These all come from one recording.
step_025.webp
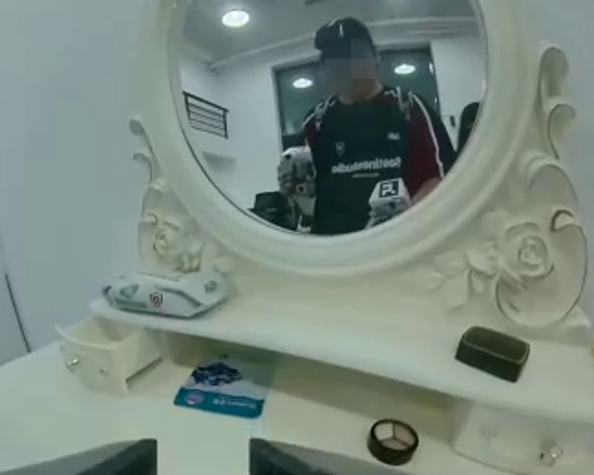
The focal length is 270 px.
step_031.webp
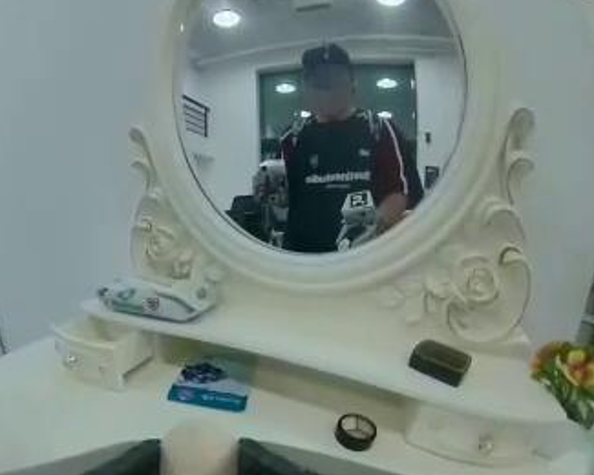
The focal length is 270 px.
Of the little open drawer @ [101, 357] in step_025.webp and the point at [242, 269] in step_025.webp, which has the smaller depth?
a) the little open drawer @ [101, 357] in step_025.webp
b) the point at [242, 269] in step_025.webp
a) the little open drawer @ [101, 357] in step_025.webp
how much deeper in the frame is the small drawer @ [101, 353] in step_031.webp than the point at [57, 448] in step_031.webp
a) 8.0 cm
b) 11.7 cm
b) 11.7 cm
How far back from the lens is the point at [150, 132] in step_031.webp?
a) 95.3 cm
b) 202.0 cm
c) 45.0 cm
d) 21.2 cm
c) 45.0 cm
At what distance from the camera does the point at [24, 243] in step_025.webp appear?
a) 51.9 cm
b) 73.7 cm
b) 73.7 cm
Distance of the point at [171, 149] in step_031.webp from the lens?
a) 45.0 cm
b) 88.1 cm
a) 45.0 cm
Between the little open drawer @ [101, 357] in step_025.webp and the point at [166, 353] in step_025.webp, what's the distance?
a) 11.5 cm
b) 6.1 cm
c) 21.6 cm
a) 11.5 cm
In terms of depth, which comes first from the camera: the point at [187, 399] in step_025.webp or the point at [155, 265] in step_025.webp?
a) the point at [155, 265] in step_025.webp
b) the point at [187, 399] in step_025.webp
b) the point at [187, 399] in step_025.webp
